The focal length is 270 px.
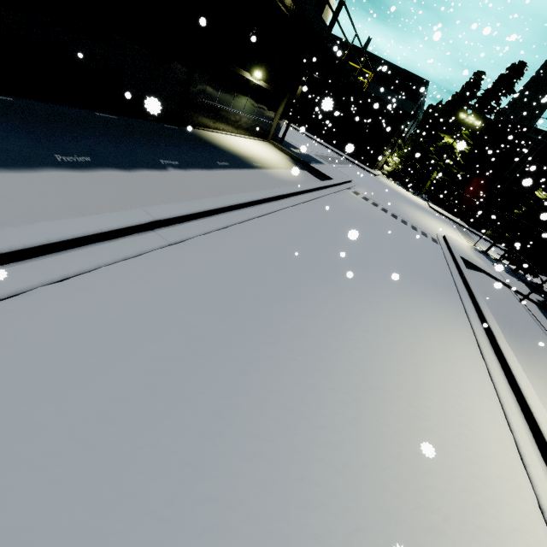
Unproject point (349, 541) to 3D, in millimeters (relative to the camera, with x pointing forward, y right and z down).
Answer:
(2420, 677, 2371)

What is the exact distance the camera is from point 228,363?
130 inches

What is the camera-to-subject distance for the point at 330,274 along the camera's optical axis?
6.48m

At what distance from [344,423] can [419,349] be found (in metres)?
3.05

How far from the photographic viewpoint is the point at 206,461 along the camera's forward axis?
241cm

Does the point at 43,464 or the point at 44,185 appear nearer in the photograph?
the point at 43,464

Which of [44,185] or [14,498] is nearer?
[14,498]

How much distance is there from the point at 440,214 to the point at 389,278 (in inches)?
1167

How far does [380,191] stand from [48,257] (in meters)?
25.8

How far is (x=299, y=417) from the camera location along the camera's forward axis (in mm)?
3150

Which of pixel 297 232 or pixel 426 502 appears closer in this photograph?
pixel 426 502

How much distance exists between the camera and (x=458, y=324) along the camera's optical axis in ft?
25.1

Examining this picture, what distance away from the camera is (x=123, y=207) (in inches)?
208

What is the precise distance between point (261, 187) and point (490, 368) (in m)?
8.64

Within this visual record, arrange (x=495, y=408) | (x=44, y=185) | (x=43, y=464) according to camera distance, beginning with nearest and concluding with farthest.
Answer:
(x=43, y=464)
(x=44, y=185)
(x=495, y=408)

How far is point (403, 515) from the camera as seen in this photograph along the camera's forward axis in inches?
110

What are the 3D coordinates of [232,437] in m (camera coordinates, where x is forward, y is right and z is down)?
(2.66, -0.40, 1.59)

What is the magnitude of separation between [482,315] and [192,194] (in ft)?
30.7

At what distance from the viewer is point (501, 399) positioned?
5352 millimetres

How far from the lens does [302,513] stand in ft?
7.98

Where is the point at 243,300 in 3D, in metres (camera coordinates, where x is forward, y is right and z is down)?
(4.34, -0.48, 0.43)

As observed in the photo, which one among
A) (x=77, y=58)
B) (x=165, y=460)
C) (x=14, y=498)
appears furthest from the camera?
(x=77, y=58)

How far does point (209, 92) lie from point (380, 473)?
1351 centimetres
